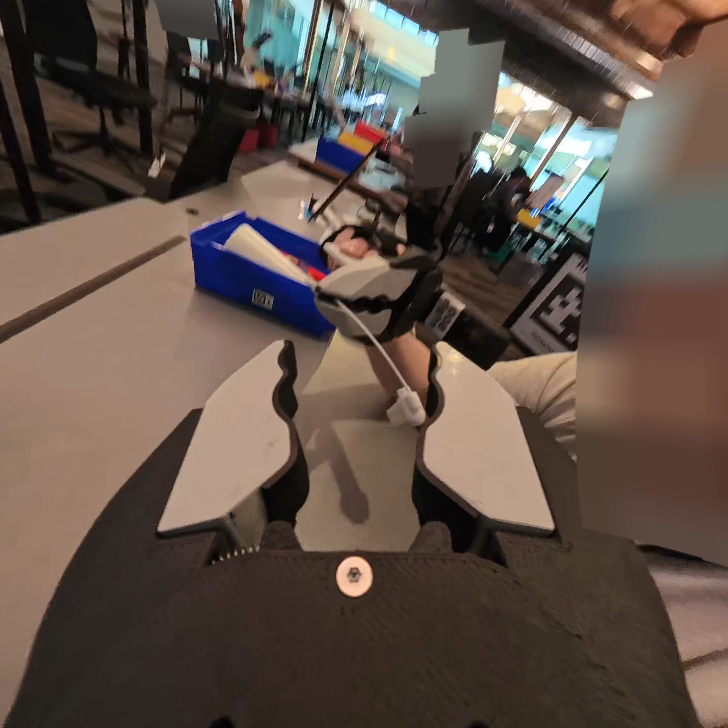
> Can you estimate how far the blue bin located at (252, 275) is from the grey table located at (98, 374)? Reply in plain English.
They're about 274 mm apart.
> Is it the blue bin located at (252, 275) or the grey table located at (98, 374) that's closer to the camera? Reply in plain English.
The grey table is closest.
> Estimate the camera's range to the point at (58, 412). Reply in plain English.
I'd say 338 mm.
> the camera and the point at (98, 212) more than 1200 mm apart? (Y/N)
N.
